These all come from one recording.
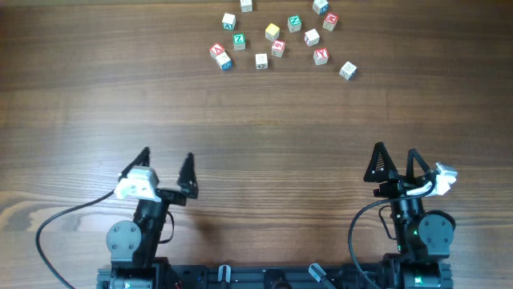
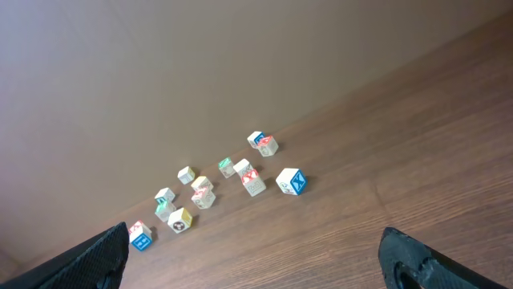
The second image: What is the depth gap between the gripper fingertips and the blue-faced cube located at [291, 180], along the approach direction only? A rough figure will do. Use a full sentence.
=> The remaining forward travel before the fingers are even with the blue-faced cube located at [291, 180] is 26 centimetres.
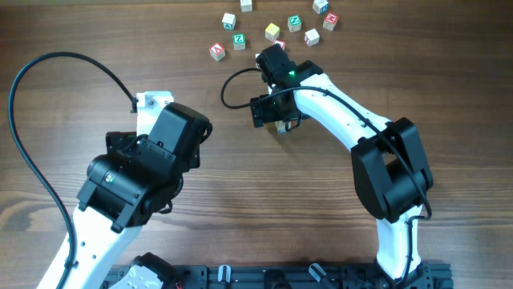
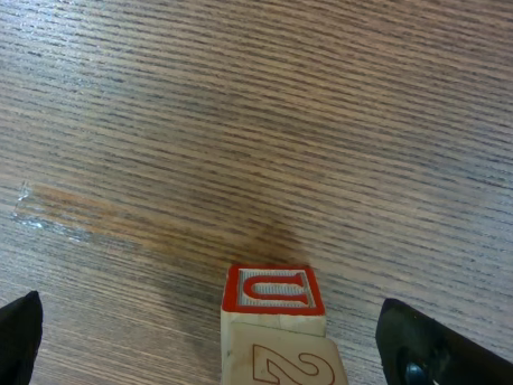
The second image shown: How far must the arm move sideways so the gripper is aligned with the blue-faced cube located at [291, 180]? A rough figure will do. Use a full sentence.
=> Compared with the fingertips, the blue-faced cube located at [291, 180] sits off to the side by 6 centimetres to the right.
